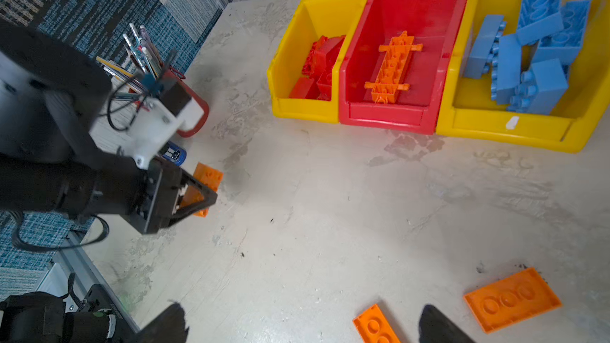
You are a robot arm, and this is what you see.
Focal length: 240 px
1. If you stood in front of the camera, facing it, which way, left or right, would you turn your head to look straight at the orange brick at (205, 174)?
Right
2. A robot computes the horizontal offset from the orange brick at (205, 174) to the small orange lego at (387, 87) in image pixels, with x increasing rightward. Is that offset positive or negative?
Positive
